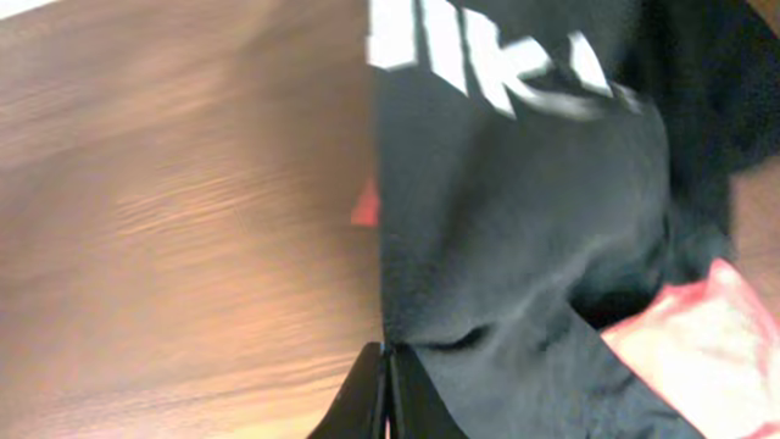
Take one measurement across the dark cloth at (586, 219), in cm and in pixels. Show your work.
Actual size: about 27.3 cm
Edge pixels: (380, 219), (726, 219)
Apparent size = 726 - 380 = 346 px
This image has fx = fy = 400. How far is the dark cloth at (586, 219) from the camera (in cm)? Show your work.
Depth = focal length * actual size / apparent size = 400 * 27.3 / 346 = 31.6 cm
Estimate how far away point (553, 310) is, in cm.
31.0
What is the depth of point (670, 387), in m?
0.296
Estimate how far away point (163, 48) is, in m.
0.365
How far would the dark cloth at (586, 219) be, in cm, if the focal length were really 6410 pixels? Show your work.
Depth = focal length * actual size / apparent size = 6410 * 27.3 / 346 = 505.8 cm
